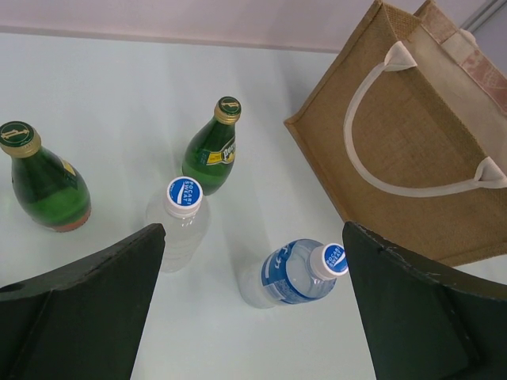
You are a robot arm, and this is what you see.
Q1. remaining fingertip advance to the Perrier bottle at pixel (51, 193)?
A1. 4.5 inches or so.

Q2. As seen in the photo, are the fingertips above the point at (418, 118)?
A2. No.

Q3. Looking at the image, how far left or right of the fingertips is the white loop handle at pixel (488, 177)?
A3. From here, 9.8 inches right.

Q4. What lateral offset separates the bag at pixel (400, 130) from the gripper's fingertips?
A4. Looks like 7.4 inches right.

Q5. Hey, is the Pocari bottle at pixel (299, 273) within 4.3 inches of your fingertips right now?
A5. no

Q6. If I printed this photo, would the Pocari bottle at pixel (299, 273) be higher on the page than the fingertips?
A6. No.

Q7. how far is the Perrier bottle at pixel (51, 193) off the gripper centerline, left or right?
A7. For the Perrier bottle at pixel (51, 193): 8.0 inches left.

